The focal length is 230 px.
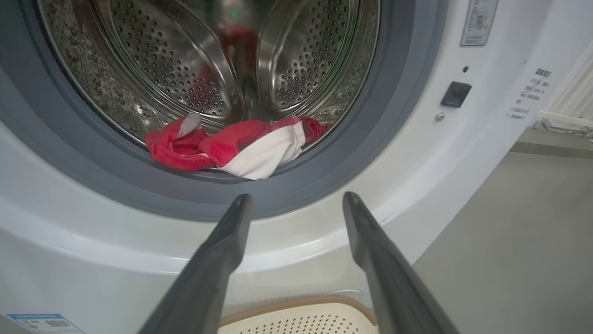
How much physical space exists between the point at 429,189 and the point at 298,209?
0.147m

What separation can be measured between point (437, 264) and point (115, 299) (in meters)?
0.688

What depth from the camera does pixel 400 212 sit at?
0.908 feet

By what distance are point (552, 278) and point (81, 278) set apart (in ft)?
3.466

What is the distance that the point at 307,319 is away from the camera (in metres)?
0.389

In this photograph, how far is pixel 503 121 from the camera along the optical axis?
0.211 meters

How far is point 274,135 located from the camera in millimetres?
285

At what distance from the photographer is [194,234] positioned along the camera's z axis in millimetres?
260

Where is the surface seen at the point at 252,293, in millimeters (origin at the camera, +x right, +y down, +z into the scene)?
(-65, 186, 344)

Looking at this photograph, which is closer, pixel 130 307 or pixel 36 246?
pixel 36 246

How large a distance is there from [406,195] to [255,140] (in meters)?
0.191

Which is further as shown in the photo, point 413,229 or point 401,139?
point 413,229

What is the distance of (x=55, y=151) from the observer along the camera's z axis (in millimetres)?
168

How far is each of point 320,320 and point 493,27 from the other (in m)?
0.450

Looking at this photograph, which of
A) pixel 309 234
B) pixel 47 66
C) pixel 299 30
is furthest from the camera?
pixel 299 30

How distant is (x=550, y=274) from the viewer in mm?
638

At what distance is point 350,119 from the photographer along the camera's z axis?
24.9 centimetres

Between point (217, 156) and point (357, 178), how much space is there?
0.541ft

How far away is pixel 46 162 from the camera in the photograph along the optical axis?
17.1cm

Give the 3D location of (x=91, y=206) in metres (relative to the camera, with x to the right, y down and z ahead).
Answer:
(-0.185, 0.036, 0.205)

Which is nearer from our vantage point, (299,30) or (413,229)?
(413,229)

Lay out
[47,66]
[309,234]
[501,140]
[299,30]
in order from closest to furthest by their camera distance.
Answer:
[47,66] < [501,140] < [309,234] < [299,30]

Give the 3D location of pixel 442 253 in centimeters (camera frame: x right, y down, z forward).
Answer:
(40.2, 24.0, 64.3)
